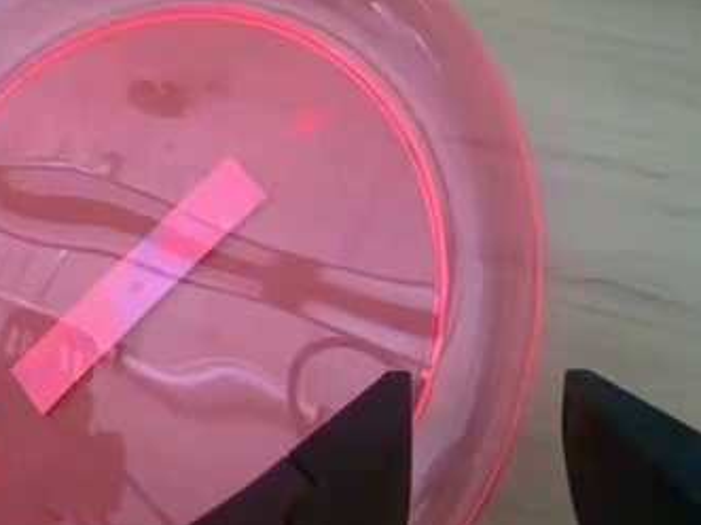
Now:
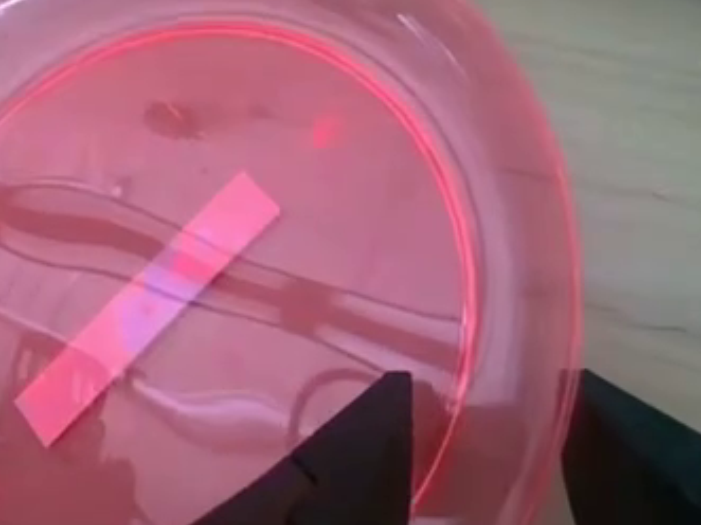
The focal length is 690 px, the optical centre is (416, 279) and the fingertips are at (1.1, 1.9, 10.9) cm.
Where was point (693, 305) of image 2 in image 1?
[622, 266]
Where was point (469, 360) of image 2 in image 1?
[441, 327]
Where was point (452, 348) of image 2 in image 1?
[426, 314]
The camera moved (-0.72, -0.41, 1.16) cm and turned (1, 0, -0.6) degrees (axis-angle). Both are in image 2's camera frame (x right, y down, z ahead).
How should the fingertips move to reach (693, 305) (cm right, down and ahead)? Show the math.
Match in image 1: (622, 266)
Lens distortion: small
Without the rotation = (622, 266) rotated by (-1, 0, 0.6) degrees = (622, 280)
Shift in x = 622 − 693 = -71 px
Pixels from centre = 622 − 416 = 206 px
Depth = (focal length × move right − pixels from centre × move ahead) / shift = (690 × (-0.72) − 206 × 1.16) / (-71) = (-496.8 − 238.96) / (-71) = -735.76 / (-71) = 10.4 cm
Right of the camera = (x − centre x) × depth / focal length = (693 − 416) × 10.4 / 690 = 4.2 cm
Down from the camera = (y − centre y) × depth / focal length = (305 − 279) × 10.4 / 690 = 0.4 cm
From the fingertips = (right, down, depth) − fingertips = (4.2, 0.4, 10.4) − (1.1, 1.9, 10.9) = (3.1, -1.5, -0.5) cm
Would the fingertips close on that exact spot? maybe
